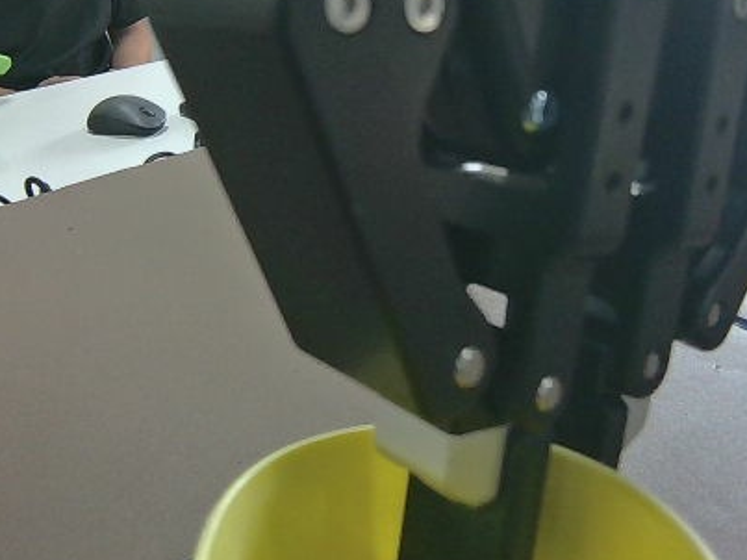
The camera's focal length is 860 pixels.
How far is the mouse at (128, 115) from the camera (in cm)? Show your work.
Actual size ≈ 9.5 cm
Edge pixels: (89, 115), (165, 115)
Apparent size = 165 − 89 = 76 px
Distance from the camera = focal length × actual size ÷ apparent size = 860 × 9.5 ÷ 76 = 107.5 cm
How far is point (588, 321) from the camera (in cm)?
14.0
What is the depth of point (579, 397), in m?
0.15
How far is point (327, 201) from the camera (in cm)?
9.4
